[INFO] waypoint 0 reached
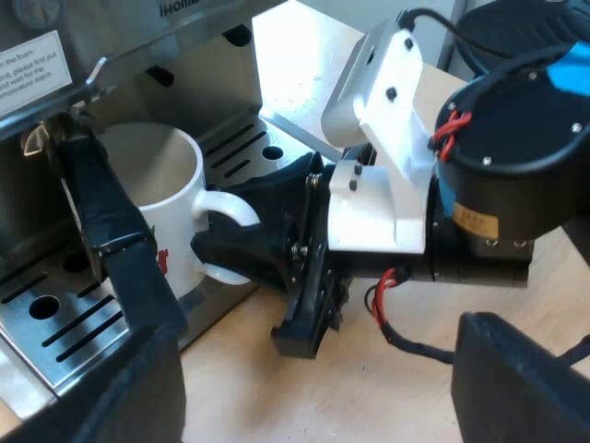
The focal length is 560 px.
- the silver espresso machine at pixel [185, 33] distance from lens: 27 centimetres
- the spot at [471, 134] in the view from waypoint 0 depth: 23 centimetres
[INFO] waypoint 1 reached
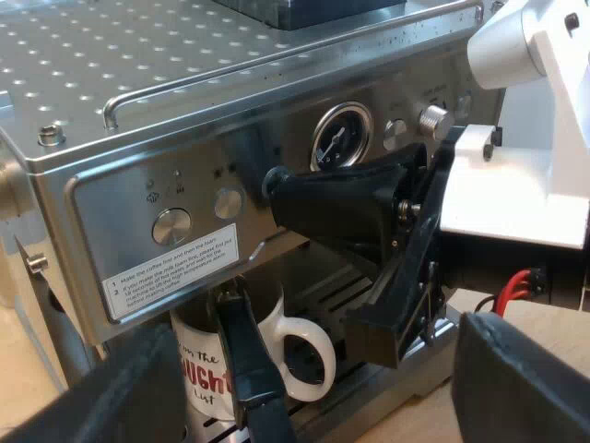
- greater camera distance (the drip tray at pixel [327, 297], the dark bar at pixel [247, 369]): the drip tray
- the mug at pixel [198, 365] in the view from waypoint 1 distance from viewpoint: 39 centimetres
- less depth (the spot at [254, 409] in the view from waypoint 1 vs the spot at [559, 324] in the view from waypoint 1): the spot at [254, 409] in the view from waypoint 1
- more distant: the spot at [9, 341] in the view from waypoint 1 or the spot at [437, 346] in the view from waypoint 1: the spot at [9, 341] in the view from waypoint 1
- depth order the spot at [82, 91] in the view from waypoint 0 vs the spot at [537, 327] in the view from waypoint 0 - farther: the spot at [537, 327] in the view from waypoint 0
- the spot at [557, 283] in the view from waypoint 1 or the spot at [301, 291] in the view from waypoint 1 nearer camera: the spot at [557, 283] in the view from waypoint 1
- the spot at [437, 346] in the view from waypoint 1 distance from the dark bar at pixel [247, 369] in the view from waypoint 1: 25 centimetres
